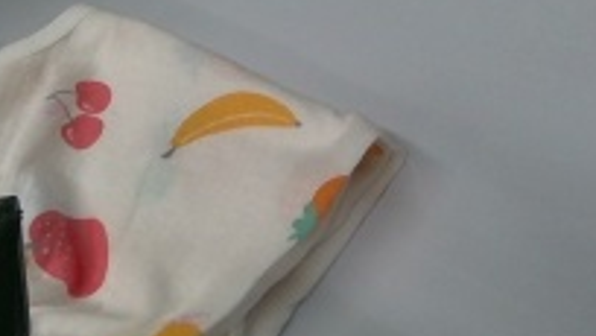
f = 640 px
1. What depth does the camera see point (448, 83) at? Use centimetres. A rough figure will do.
22 centimetres.
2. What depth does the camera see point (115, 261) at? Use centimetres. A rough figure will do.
20 centimetres.
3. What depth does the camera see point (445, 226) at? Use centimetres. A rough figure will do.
19 centimetres.
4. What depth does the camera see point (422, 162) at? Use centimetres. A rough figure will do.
20 centimetres.
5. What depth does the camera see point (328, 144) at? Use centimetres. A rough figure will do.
19 centimetres.
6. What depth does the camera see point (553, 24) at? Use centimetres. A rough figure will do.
22 centimetres.
